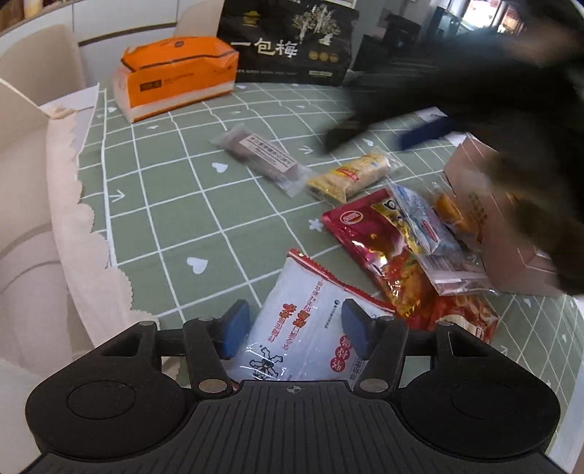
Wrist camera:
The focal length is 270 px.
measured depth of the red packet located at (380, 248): 21.1 cm
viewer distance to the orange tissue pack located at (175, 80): 26.7 cm
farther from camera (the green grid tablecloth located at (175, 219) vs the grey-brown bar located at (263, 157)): the grey-brown bar
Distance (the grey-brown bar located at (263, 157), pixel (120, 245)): 16.3 cm
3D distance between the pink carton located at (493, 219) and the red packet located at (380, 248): 16.2 cm
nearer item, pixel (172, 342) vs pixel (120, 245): pixel (172, 342)
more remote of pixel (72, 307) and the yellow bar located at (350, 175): the yellow bar located at (350, 175)
